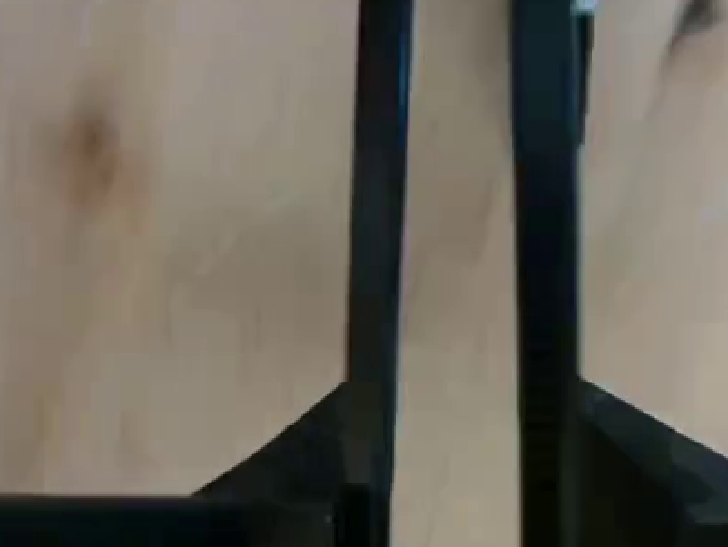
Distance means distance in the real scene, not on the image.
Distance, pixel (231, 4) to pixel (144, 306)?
roughly 6.6 cm
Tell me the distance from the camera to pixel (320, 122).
roughly 12.5 cm
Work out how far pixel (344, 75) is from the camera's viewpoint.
roughly 12.3 cm
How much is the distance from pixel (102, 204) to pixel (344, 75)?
roughly 5.7 cm
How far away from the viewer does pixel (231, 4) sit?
roughly 11.8 cm
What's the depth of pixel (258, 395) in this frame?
roughly 13.9 cm
